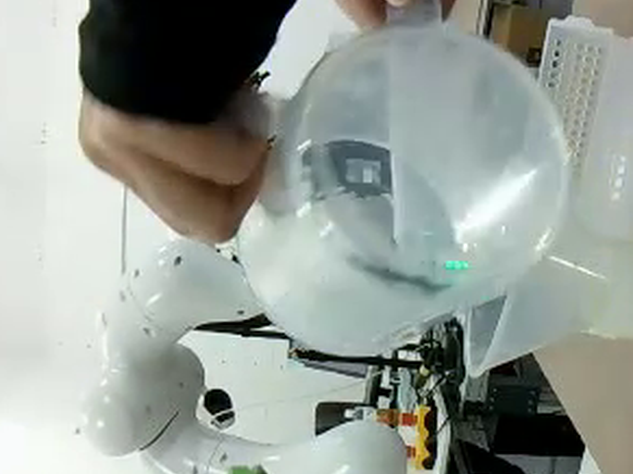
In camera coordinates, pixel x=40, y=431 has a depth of 4.41m.
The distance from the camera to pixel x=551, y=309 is 0.33m.
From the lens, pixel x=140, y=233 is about 5.03m away.
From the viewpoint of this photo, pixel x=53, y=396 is 4.84m away.
